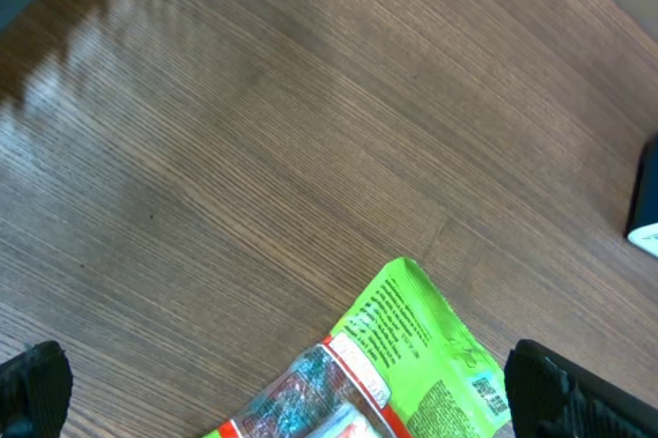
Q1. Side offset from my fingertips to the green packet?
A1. Best guess: 98 mm right.

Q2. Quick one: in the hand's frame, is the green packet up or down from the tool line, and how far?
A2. Should be 163 mm down.

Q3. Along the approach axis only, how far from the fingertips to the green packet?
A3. 116 mm from the fingertips.

